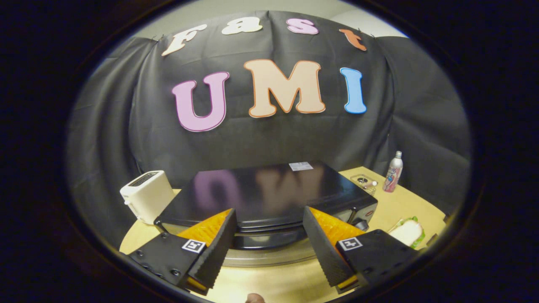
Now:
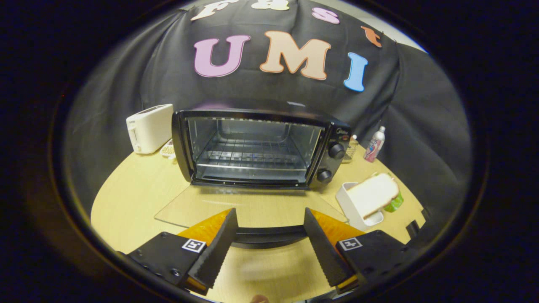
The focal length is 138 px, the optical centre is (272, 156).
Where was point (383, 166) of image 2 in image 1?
[404, 190]
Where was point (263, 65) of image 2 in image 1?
[252, 109]
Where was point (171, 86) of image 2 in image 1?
[160, 144]
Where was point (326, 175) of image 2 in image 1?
hidden
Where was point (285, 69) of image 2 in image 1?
[278, 110]
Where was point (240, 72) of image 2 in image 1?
[229, 122]
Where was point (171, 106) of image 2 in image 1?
[163, 173]
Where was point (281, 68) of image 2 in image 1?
[273, 109]
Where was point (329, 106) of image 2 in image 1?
[334, 140]
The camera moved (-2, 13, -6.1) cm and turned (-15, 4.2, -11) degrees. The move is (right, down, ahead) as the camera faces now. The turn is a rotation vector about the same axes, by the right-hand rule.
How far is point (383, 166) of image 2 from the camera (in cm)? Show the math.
In image 1: (404, 190)
Lens distortion: too large to triangulate
Depth by eye ≈ 55.1 cm
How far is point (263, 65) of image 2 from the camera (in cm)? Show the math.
In image 1: (252, 109)
Lens distortion: too large to triangulate
Depth by eye ≈ 54.7 cm
